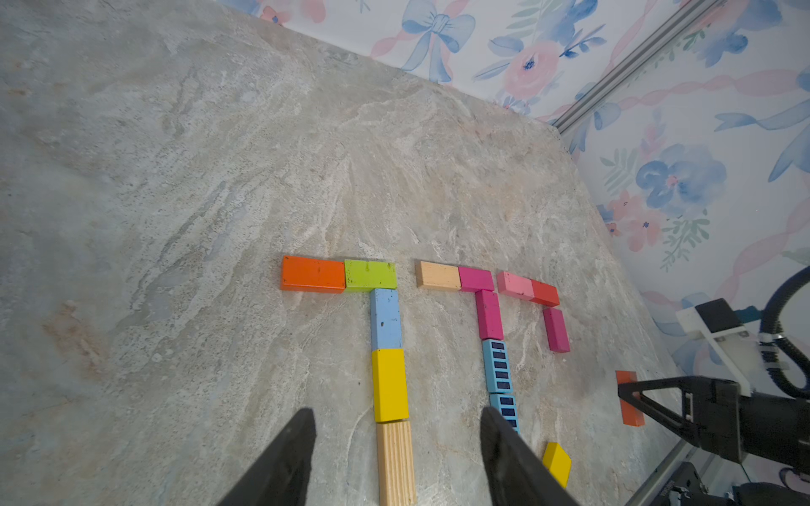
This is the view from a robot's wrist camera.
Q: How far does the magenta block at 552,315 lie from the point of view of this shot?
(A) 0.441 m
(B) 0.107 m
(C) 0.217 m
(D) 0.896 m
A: A
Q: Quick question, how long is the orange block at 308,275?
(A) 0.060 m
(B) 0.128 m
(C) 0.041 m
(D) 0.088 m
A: A
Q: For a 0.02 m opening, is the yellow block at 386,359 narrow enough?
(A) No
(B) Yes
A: A
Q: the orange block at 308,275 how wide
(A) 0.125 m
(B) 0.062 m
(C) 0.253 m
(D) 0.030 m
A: D
